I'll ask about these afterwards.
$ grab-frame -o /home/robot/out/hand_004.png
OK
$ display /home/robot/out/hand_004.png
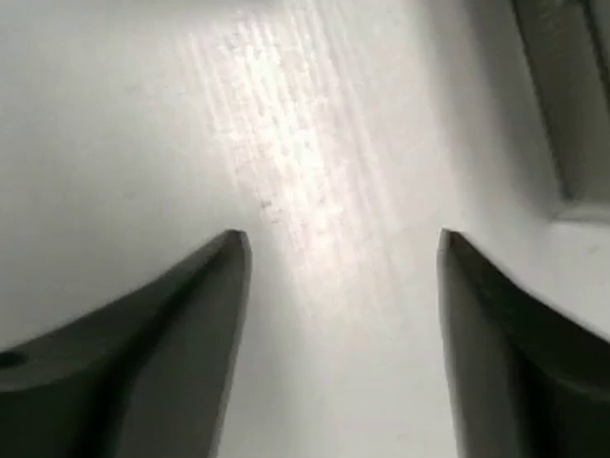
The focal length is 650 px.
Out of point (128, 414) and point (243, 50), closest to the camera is point (128, 414).
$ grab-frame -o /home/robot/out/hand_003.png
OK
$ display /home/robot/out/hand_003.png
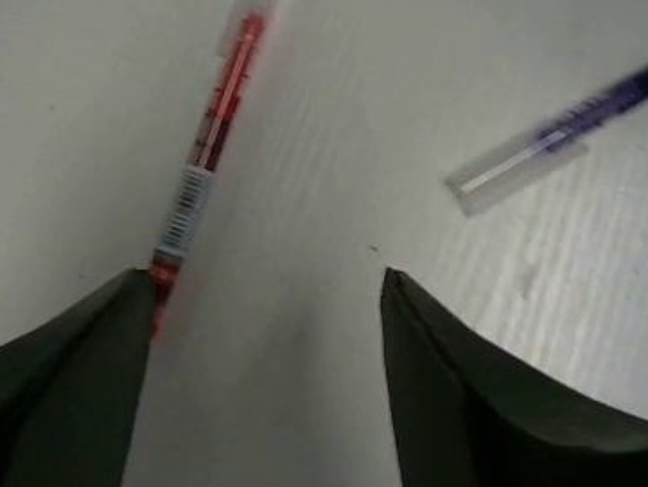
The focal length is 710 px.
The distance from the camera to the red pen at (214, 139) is 23.4 cm.
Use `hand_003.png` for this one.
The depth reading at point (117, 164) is 23.9 cm.
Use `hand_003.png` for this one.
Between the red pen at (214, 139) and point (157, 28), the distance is 4.7 cm.
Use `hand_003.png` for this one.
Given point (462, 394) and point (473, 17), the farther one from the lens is point (473, 17).
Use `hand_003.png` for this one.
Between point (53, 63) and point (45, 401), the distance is 18.6 cm.
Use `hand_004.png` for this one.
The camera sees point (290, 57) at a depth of 27.0 cm.
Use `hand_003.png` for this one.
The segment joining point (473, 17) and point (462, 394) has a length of 17.9 cm.
